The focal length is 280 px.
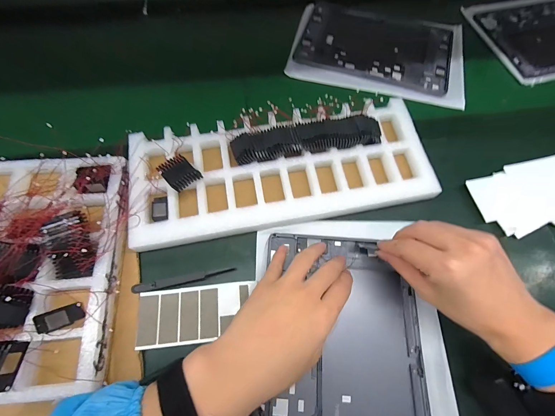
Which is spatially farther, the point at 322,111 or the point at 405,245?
the point at 322,111

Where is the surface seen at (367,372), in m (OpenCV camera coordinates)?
(0.093, 0.169, 0.287)

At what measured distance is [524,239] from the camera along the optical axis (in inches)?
13.61

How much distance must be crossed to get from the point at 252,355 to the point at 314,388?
110 millimetres

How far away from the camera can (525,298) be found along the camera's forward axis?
0.789ft

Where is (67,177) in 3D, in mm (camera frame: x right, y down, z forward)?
(-245, -36, 325)

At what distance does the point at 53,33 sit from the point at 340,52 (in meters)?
0.495

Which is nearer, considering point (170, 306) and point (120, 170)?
point (170, 306)

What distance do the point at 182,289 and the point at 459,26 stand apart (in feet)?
2.065

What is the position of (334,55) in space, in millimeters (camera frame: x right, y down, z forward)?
(96, -259, 473)

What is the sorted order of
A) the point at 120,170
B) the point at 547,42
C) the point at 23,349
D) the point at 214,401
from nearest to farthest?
the point at 214,401
the point at 23,349
the point at 120,170
the point at 547,42

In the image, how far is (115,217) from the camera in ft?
1.030

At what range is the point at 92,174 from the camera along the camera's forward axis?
33.2cm

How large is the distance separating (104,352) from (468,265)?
1.135 ft

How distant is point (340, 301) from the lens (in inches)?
10.28

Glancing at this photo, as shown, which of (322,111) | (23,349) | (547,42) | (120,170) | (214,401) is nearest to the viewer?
(214,401)

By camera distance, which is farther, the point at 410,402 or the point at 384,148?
the point at 384,148

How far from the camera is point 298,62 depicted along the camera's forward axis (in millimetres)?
462

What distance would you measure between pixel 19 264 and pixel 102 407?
177 millimetres

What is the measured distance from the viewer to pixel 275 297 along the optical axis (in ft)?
0.794

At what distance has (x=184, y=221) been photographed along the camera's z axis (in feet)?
1.056

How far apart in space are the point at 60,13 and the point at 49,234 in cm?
41.4

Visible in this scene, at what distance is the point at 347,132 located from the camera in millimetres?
348
